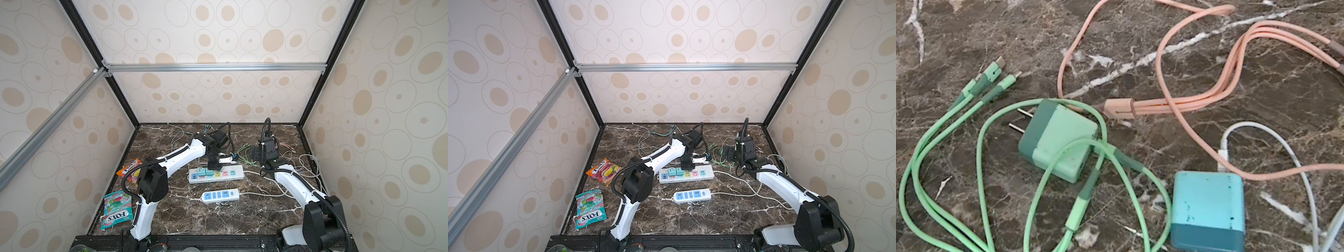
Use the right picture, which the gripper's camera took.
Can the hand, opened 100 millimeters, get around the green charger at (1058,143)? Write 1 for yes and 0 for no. 1
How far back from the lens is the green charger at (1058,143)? That's 0.255 meters.
